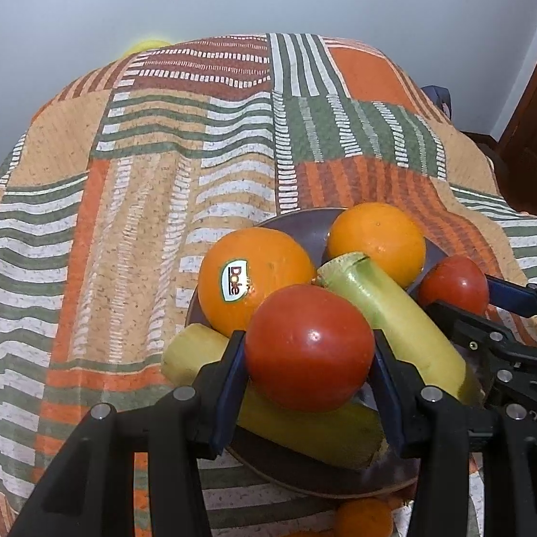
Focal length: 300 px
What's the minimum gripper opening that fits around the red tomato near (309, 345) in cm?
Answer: approx. 4.6 cm
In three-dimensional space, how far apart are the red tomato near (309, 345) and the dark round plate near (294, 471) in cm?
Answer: approx. 8.2 cm
